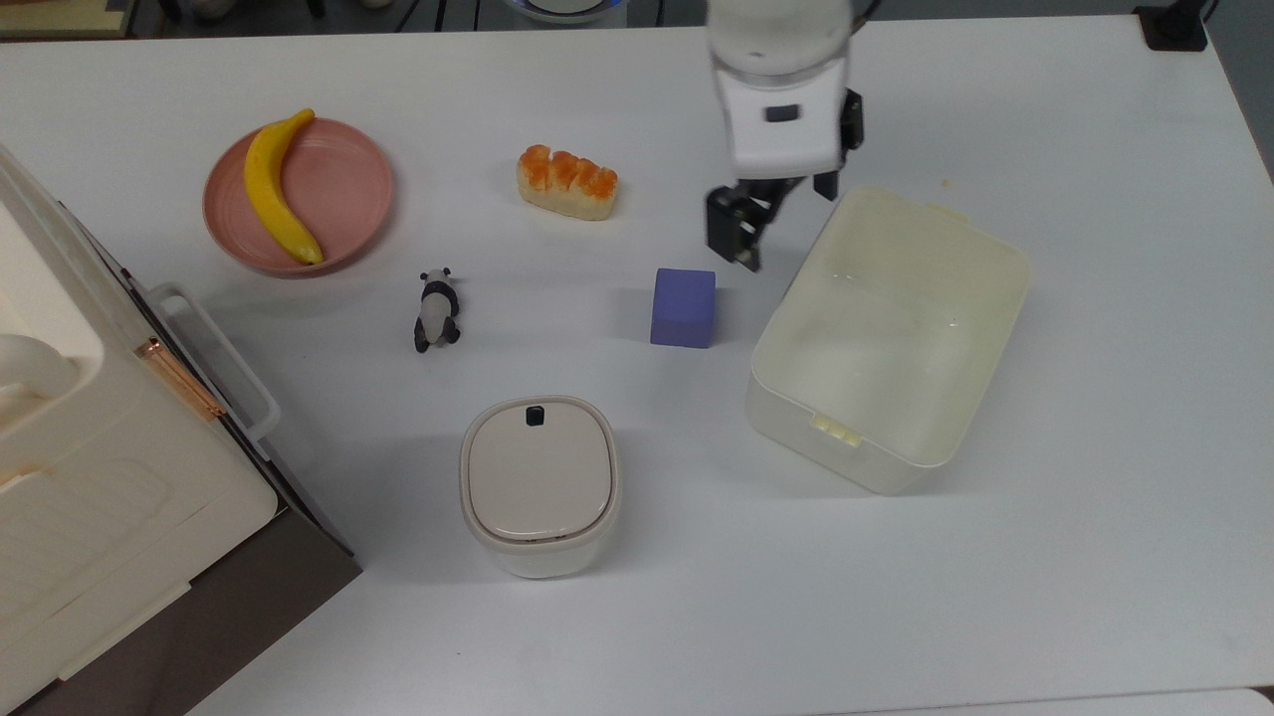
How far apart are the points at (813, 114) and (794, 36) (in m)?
0.047
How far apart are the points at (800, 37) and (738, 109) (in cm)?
5.5
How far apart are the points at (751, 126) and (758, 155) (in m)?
0.019
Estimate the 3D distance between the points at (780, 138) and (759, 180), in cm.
10.5
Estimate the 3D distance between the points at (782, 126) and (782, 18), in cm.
6.4
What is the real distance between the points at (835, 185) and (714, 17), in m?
0.234
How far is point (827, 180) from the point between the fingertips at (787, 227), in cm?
4.9
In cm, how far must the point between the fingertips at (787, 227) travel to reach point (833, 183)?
5.0
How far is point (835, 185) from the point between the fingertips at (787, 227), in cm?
5.0
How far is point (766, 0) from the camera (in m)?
0.479
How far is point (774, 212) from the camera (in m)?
0.664
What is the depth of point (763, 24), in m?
0.496
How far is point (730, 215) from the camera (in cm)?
63.1
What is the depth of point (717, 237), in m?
0.676
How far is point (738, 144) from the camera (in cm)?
53.4
